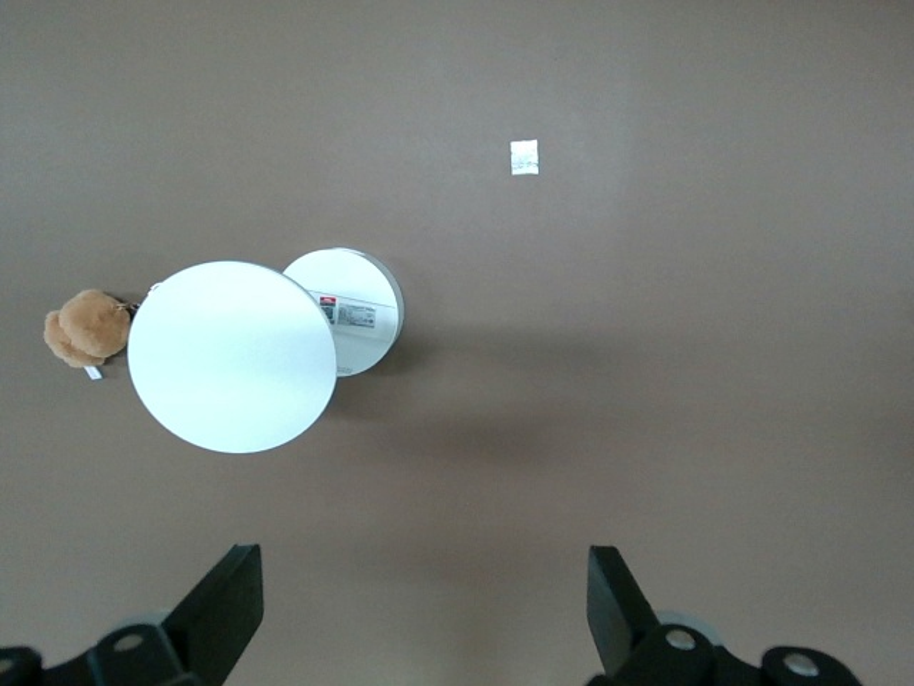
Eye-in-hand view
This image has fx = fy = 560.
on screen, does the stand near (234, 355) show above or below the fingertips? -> above
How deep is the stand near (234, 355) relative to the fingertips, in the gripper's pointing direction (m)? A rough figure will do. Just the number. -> 0.16
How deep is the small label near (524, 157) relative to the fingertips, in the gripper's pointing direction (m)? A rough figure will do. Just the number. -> 0.35
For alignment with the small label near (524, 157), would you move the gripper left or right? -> right
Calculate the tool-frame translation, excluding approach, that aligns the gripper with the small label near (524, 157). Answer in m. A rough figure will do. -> right 0.07, up 0.20
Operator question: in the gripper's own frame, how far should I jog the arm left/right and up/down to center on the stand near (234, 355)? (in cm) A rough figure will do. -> left 12, up 4
